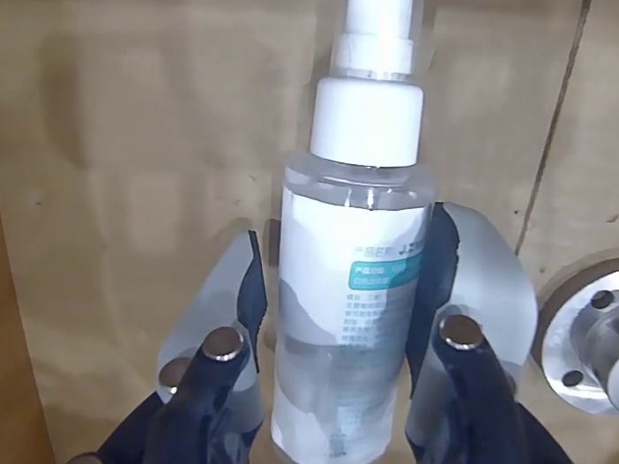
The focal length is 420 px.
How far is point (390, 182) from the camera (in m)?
0.097
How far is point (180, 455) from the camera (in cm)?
6.5
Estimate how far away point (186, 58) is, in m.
0.120
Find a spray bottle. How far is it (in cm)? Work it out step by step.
Position in the image: (358, 198)
Endpoints: (282, 201), (429, 212)
Size in the image = sqrt((429 - 282)^2 + (212 - 201)^2) = 147 px
True size: about 3.5 cm
Distance = focal length * true size / size in the image = 420 * 3.5 / 147 = 10.0 cm
